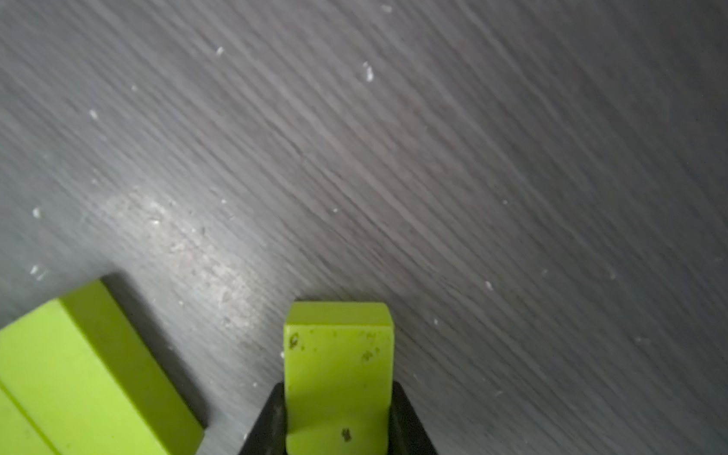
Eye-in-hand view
**Tell me the distance between the camera and the lime green building block near 339,351.**
76 millimeters or so.

**In this picture, how far from the camera is point 42,165?**
The depth is 73 millimeters.

**What's the 3D distance point 169,156 to point 685,14?**
It comes to 136 millimeters.

**Tell me the distance between the camera and point 42,156.**
Approximately 73 millimeters.

